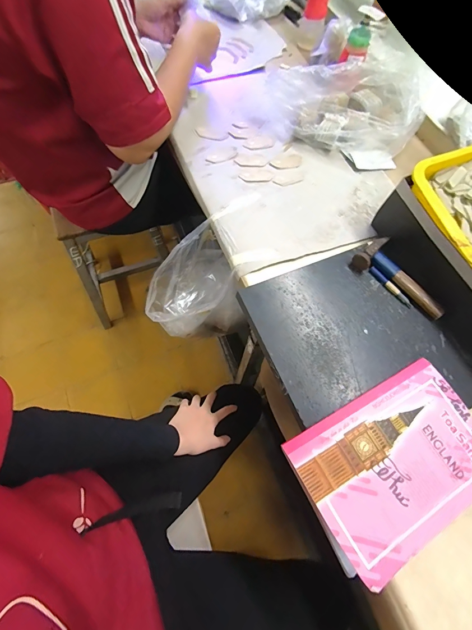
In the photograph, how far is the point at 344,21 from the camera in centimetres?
68.2

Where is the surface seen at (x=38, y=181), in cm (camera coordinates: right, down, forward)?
(-39.3, -26.6, 62.9)

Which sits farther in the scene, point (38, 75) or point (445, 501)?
point (38, 75)

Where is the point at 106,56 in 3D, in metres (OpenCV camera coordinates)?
(-0.178, -0.356, 0.435)

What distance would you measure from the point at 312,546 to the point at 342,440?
27.33 inches

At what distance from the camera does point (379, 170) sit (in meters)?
0.654

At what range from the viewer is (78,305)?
4.112 ft

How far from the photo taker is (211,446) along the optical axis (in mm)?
573

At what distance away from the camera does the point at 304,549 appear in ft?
2.937

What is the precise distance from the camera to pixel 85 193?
0.661 metres

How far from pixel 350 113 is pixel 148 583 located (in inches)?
35.03

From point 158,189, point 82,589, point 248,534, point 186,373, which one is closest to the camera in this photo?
point 82,589

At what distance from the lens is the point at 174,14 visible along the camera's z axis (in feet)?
2.281

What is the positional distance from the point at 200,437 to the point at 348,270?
1.263 feet

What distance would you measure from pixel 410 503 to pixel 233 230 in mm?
477

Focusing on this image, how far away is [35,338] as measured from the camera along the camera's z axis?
119.7cm

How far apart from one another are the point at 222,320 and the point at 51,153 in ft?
1.496

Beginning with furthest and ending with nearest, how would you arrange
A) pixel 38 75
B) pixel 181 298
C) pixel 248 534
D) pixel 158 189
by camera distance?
pixel 248 534
pixel 158 189
pixel 181 298
pixel 38 75

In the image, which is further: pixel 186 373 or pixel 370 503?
pixel 186 373

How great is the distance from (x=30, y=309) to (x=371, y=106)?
52.15 inches

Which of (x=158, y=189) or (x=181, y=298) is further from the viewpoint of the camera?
(x=158, y=189)

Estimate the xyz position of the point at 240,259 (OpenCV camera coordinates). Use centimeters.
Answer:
(0.7, -9.6, 54.7)

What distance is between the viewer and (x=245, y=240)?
566 mm
